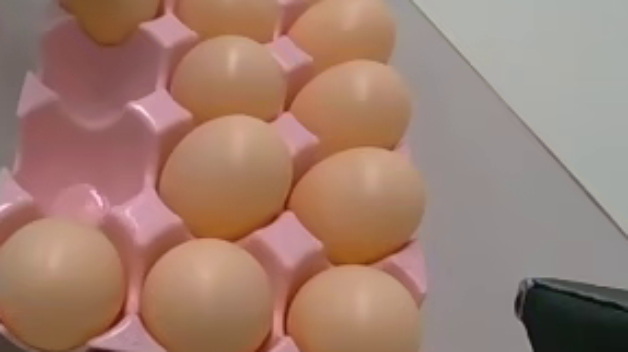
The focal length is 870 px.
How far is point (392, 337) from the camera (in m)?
0.235
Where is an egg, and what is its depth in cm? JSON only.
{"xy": [204, 296], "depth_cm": 23.1}
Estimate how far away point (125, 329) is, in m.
0.232
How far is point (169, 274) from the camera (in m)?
0.236
